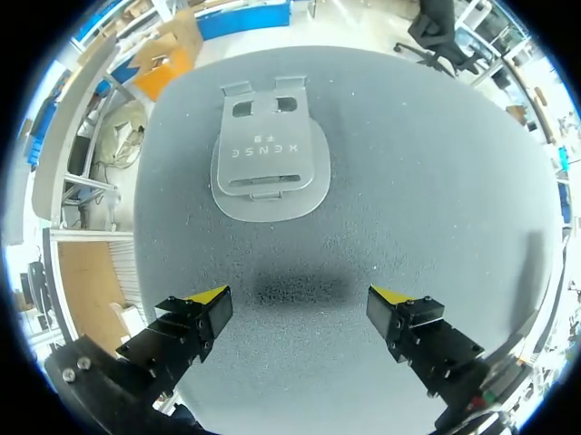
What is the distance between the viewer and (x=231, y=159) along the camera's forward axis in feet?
0.357

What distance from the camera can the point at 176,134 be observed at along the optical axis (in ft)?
0.426

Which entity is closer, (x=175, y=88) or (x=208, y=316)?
(x=208, y=316)

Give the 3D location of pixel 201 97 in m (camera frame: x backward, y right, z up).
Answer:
(-0.133, -0.092, 0.119)

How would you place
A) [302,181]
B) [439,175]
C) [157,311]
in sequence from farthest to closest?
[439,175]
[302,181]
[157,311]

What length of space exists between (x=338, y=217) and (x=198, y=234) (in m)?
0.101

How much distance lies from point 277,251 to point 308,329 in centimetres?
6.2

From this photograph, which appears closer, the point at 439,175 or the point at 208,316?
the point at 208,316

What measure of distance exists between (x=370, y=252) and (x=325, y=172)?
6.5cm

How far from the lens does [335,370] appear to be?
0.398ft

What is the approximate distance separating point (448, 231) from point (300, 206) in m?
0.131

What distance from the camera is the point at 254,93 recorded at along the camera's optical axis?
4.40 inches

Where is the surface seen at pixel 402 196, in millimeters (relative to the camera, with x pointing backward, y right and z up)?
(-130, 79, 21)

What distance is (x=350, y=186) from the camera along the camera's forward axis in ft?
0.426

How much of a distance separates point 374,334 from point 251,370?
0.105 metres

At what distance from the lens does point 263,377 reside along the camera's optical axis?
120 millimetres

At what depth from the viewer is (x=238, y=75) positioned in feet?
0.442

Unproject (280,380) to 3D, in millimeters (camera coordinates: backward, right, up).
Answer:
(-120, -16, -131)

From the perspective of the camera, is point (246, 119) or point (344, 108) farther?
point (344, 108)

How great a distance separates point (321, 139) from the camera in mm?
131

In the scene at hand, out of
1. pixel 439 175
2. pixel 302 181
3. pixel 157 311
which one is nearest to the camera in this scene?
pixel 157 311

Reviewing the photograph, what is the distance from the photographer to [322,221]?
128mm

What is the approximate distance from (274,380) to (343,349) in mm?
65
